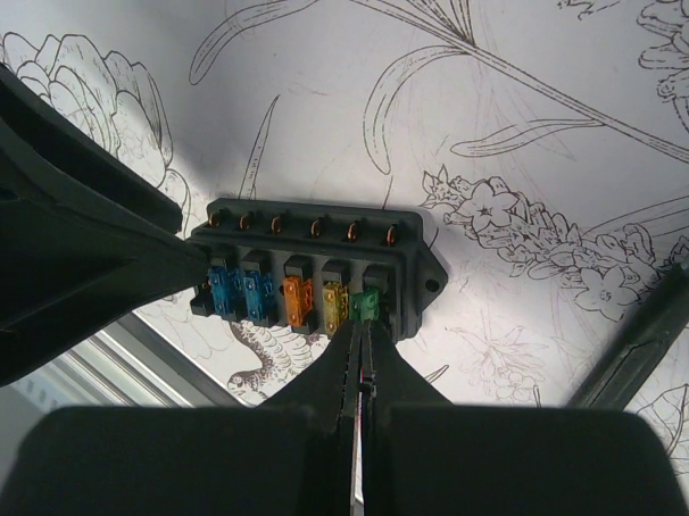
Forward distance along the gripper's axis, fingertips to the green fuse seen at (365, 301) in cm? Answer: 1
